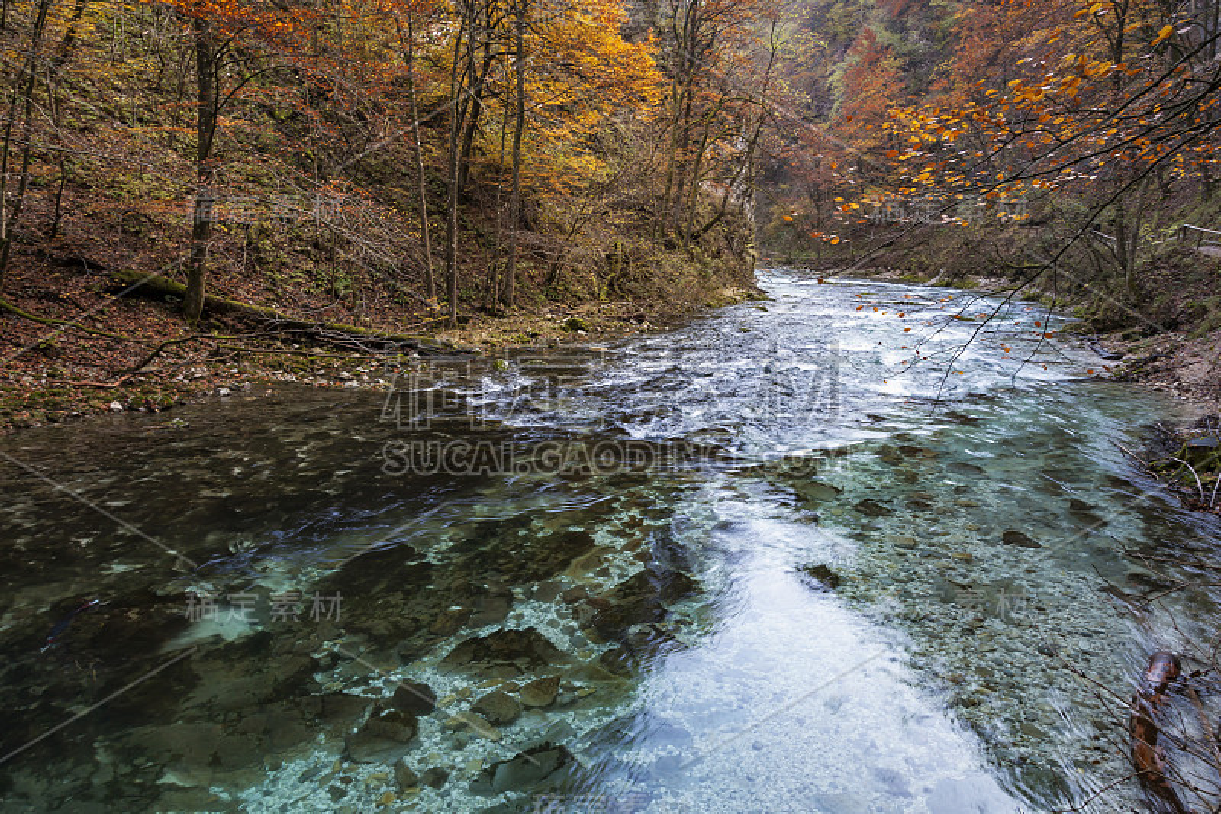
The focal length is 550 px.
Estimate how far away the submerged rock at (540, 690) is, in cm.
286.7
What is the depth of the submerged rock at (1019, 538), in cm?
443.0
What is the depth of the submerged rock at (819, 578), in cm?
401.6
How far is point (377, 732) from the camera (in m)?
2.562
